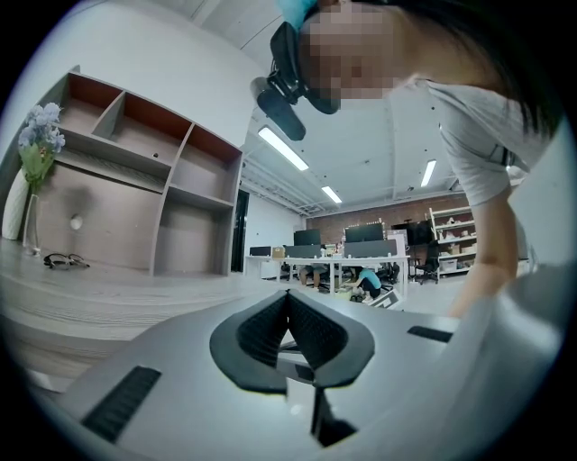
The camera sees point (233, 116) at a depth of 2.3 ft.
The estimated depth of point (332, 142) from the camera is 7.6 ft.
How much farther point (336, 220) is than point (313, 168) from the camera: 5.6 ft.
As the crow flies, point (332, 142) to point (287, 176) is 4.7 ft.
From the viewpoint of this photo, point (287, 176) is 11.1 ft away.
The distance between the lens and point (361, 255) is 6.3 ft.
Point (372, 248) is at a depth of 6.0 ft.
